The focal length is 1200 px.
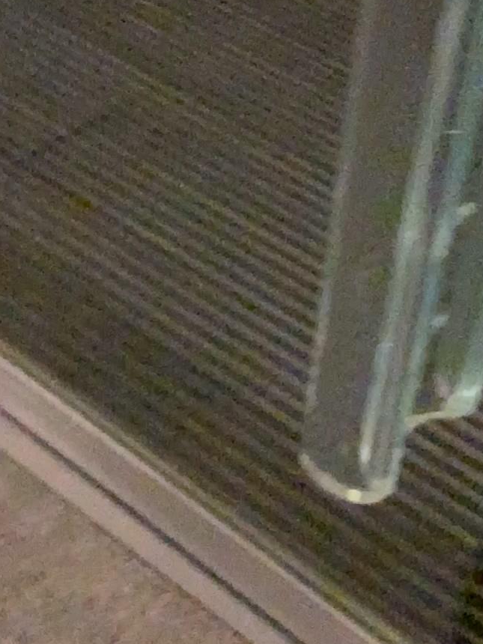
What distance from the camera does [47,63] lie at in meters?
2.24

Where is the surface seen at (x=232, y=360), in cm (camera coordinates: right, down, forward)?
(-1, 6, 173)

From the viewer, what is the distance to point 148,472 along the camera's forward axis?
1.54 metres

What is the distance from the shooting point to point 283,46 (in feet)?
7.64

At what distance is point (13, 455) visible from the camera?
1.57 meters

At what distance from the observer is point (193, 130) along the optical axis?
2114mm

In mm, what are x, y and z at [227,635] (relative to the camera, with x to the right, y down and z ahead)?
(-16, 364, 1400)

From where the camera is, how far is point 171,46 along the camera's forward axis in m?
2.30

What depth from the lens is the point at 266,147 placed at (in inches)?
82.2

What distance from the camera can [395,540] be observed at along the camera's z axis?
5.01 ft

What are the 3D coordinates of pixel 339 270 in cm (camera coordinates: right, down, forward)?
(15, -8, 189)

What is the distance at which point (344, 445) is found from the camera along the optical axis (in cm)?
163
